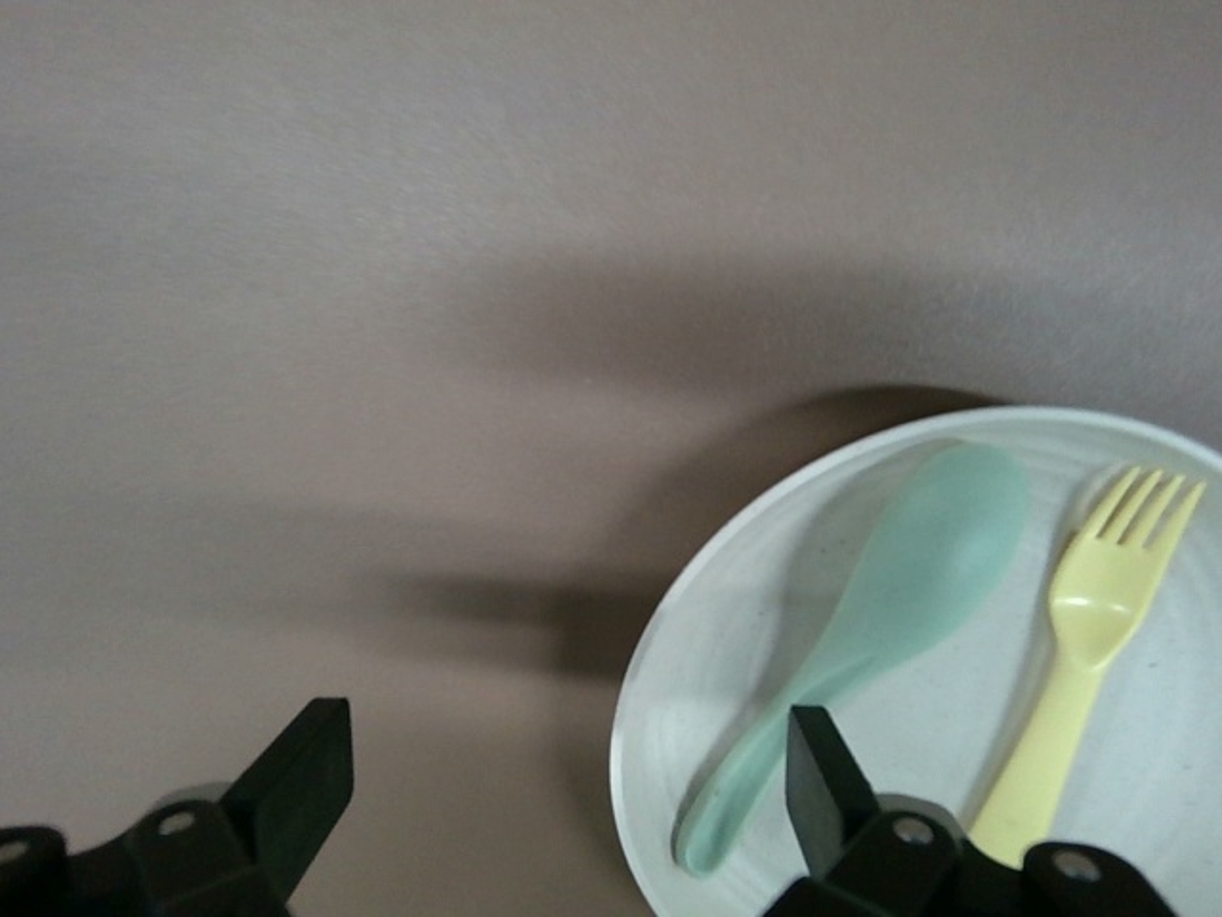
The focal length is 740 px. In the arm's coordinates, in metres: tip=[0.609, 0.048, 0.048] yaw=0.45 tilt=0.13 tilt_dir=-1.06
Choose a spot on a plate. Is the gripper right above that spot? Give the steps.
Plate: at (739, 616)
Spot straight below the gripper: (580, 637)
Gap right in the picture ≈ 0.046 m
Gap up in the picture ≈ 0.006 m
Picture right, in the arm's axes = (cos(yaw), sin(yaw)) = (cos(0.45), sin(0.45)) = (0.900, 0.435)
Picture up, in the arm's axes = (-sin(yaw), cos(yaw)) = (-0.435, 0.900)
Move = gap right × picture right + gap up × picture up = 0.046 × (0.900, 0.435) + 0.006 × (-0.435, 0.900) = (0.039, 0.025) m
New position = tip + move = (0.609, 0.048) + (0.039, 0.025) = (0.648, 0.073) m
Distance to move = √(0.039² + 0.025²) = 0.046 m
Lined up (within 0.02 m)? 0.046 ≥ 0.02, so no
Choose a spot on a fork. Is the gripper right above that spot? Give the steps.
Fork: at (1114, 564)
Spot straight below the gripper: (580, 637)
Gap right in the picture ≈ 0.148 m
Gap up in the picture ≈ 0.023 m
Picture right, in the arm's axes = (cos(yaw), sin(yaw)) = (cos(0.45), sin(0.45)) = (0.900, 0.435)
Picture up, in the arm's axes = (-sin(yaw), cos(yaw)) = (-0.435, 0.900)
Move = gap right × picture right + gap up × picture up = 0.148 × (0.900, 0.435) + 0.023 × (-0.435, 0.900) = (0.123, 0.085) m
New position = tip + move = (0.609, 0.048) + (0.123, 0.085) = (0.732, 0.133) m
Distance to move = √(0.123² + 0.085²) = 0.150 m
Lined up (within 0.02 m)? 0.150 ≥ 0.02, so no
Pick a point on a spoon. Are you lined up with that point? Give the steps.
Spoon: at (944, 539)
Spot straight below the gripper: (580, 637)
Gap right in the picture ≈ 0.093 m
Gap up in the picture ≈ 0.036 m
Picture right, in the arm's axes = (cos(yaw), sin(yaw)) = (cos(0.45), sin(0.45)) = (0.900, 0.435)
Picture up, in the arm's axes = (-sin(yaw), cos(yaw)) = (-0.435, 0.900)
Move = gap right × picture right + gap up × picture up = 0.093 × (0.900, 0.435) + 0.036 × (-0.435, 0.900) = (0.068, 0.073) m
New position = tip + move = (0.609, 0.048) + (0.068, 0.073) = (0.677, 0.121) m
Distance to move = √(0.068² + 0.073²) = 0.100 m
Lined up (within 0.02 m)? 0.100 ≥ 0.02, so no
